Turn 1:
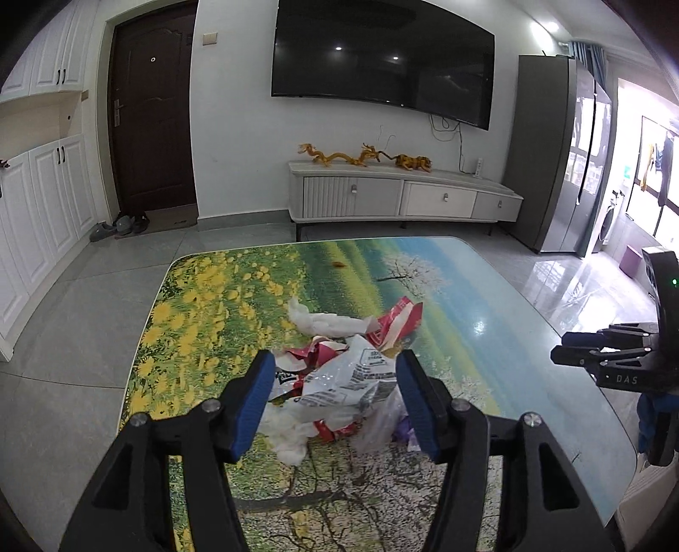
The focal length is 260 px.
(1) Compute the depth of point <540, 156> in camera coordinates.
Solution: Around 54.9 in.
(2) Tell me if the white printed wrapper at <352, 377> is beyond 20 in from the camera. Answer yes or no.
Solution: No.
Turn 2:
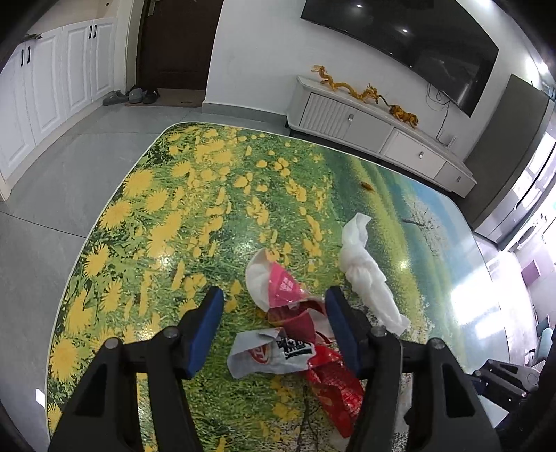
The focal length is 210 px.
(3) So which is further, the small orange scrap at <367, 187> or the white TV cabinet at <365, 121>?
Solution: The white TV cabinet.
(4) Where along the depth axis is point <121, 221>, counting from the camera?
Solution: Around 5.8 in.
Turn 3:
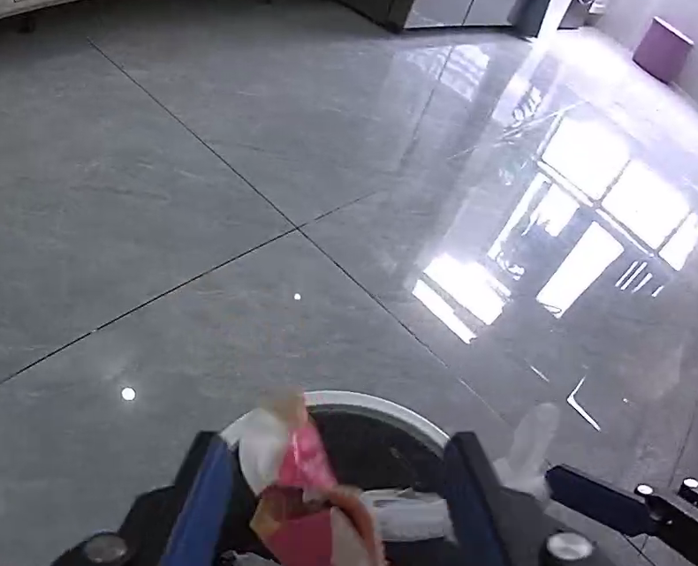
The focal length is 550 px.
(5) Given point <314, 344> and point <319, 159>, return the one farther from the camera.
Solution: Point <319, 159>.
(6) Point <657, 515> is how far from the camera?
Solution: Around 7.3 in.
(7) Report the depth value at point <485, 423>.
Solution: Around 31.2 in.
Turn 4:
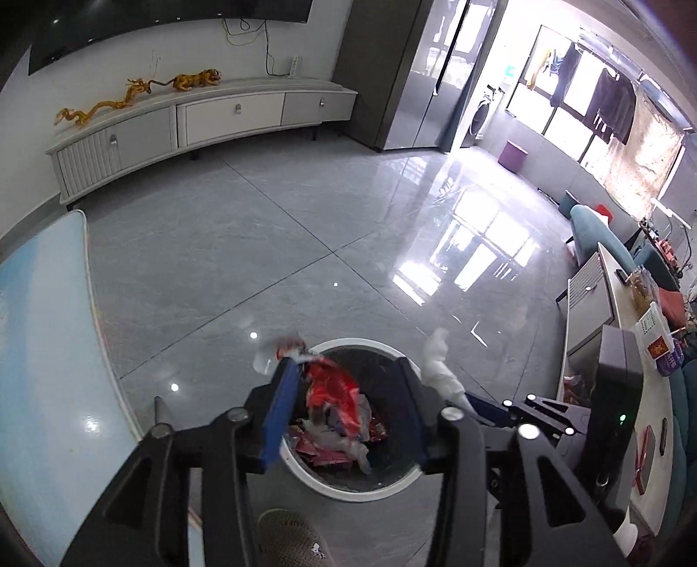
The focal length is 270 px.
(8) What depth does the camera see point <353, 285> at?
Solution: Around 33.8 in.
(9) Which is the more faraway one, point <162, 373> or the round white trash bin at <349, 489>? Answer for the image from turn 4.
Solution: Point <162, 373>.
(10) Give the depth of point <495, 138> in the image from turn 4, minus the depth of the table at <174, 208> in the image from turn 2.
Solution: 103.2 in.
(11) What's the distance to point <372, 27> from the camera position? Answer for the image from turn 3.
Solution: Around 68.9 in.
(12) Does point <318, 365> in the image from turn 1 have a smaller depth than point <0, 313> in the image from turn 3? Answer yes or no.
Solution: Yes.
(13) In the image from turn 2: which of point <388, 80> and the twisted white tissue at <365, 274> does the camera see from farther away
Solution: Point <388, 80>.
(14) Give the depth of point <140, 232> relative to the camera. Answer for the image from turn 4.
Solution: Around 30.6 in.
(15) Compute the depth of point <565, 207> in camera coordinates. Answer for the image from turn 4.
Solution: Around 93.3 in.
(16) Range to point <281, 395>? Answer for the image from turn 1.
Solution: Around 8.2 in.
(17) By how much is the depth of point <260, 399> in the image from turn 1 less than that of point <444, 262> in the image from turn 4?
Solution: 38.6 in.
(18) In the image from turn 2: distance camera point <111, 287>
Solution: Around 4.5 in.
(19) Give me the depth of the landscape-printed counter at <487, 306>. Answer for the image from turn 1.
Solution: Around 13.6 in.
